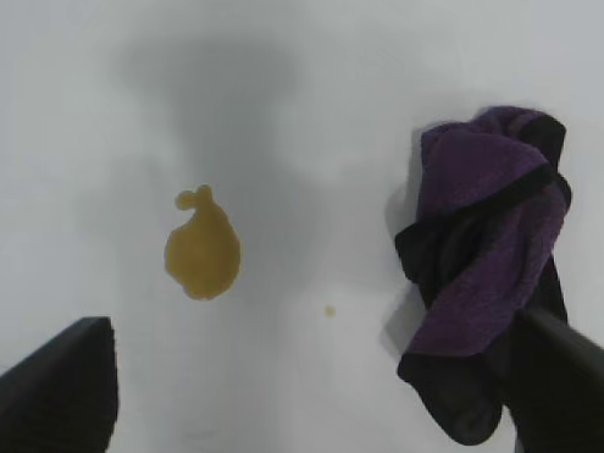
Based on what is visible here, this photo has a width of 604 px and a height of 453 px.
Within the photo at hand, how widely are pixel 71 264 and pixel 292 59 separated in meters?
0.17

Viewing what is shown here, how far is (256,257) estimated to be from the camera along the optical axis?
1.029 ft

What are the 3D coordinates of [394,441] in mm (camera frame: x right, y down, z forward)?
(42, 98, 291)

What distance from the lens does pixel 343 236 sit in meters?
0.30

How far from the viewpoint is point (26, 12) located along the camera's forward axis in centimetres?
36.4

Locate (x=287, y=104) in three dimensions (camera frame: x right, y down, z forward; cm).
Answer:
(-0.7, -6.1, 31.1)

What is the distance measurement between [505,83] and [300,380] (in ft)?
0.55

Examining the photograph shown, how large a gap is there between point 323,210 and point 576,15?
14.1 centimetres

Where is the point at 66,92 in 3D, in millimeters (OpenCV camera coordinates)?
(-133, -76, 353)

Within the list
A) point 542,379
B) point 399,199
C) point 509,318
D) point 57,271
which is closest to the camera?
point 542,379

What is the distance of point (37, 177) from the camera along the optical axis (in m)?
0.36

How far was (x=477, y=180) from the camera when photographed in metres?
0.25

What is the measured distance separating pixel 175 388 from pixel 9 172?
15.9 centimetres

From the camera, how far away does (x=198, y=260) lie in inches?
12.75

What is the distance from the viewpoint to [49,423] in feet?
0.31

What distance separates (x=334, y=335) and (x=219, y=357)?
0.203ft

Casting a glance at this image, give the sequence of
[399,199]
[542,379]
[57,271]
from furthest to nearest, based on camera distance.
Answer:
[57,271], [399,199], [542,379]

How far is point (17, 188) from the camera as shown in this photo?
14.20 inches

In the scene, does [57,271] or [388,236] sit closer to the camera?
[388,236]

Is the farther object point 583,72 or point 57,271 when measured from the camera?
point 57,271

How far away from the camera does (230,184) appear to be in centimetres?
31.9

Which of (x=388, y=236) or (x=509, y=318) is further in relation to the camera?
(x=388, y=236)

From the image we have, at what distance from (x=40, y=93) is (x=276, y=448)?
0.770 ft
